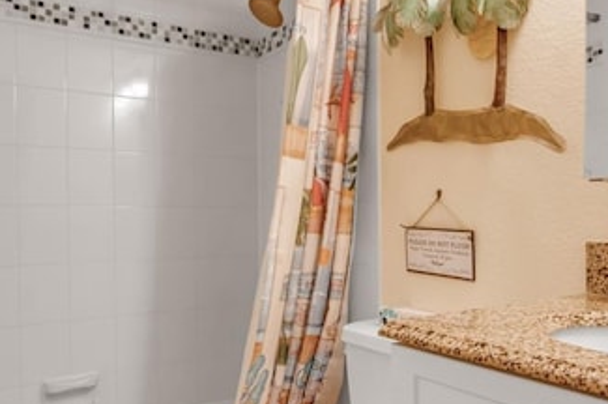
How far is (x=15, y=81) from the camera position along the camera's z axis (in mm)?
1961

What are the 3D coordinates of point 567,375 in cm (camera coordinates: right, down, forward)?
(29, 19, 60)

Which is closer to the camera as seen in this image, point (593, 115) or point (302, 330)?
point (593, 115)

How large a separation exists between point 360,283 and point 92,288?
0.98 m

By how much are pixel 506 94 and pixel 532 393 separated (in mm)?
857

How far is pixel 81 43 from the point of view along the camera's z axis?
2.07m

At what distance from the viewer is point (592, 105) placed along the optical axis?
1.14 meters

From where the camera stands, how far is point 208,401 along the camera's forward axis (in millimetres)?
2267

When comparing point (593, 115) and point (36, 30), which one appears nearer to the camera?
point (593, 115)

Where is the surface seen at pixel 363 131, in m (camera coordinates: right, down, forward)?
(0.19, -0.22, 1.82)

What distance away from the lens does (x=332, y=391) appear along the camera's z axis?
68.5 inches

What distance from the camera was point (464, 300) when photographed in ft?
4.75

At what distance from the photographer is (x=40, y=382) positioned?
6.42ft

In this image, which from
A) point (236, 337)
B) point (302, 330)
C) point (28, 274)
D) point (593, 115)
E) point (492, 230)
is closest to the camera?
point (593, 115)

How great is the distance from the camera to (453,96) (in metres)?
1.49

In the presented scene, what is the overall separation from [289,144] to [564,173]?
77 cm

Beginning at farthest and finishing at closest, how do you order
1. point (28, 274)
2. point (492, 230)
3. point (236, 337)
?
point (236, 337) → point (28, 274) → point (492, 230)

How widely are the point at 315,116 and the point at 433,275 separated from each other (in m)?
0.57

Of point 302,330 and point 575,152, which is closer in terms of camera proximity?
point 575,152

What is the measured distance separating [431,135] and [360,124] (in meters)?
0.29

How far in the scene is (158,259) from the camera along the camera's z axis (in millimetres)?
2193

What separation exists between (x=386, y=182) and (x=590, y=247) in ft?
2.26

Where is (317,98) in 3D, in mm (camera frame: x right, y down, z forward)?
(42, -302, 1681)
